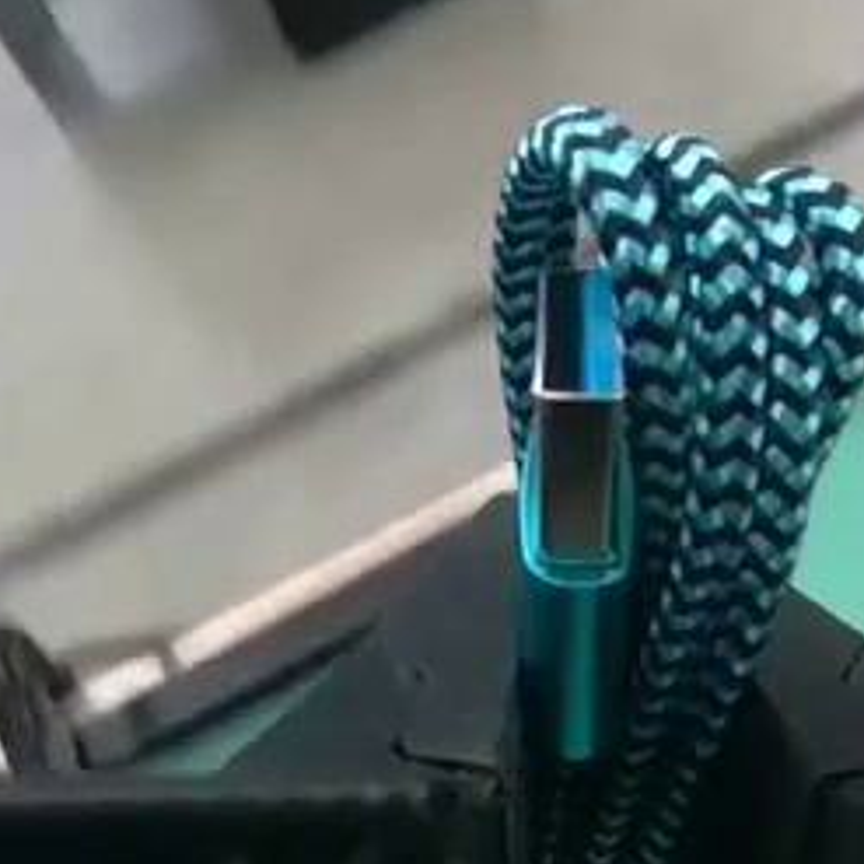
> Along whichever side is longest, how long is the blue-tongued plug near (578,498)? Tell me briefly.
It's about 1.3 inches long.
